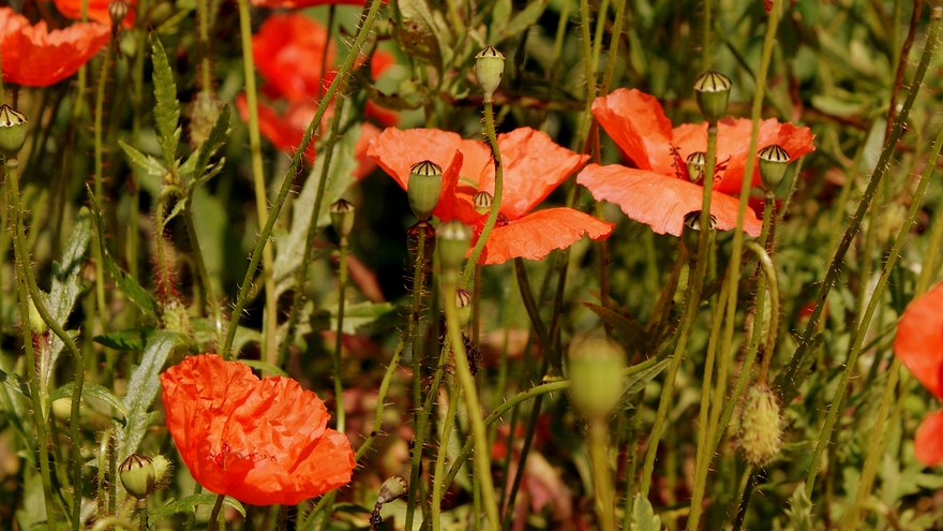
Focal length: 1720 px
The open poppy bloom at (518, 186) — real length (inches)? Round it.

3 inches or so.

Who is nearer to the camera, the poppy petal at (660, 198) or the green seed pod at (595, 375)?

The green seed pod is in front.

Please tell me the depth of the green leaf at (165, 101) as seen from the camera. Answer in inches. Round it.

Roughly 19 inches.

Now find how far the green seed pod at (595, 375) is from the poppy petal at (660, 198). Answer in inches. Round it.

They're about 4 inches apart.

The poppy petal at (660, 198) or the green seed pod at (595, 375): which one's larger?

Probably the poppy petal.

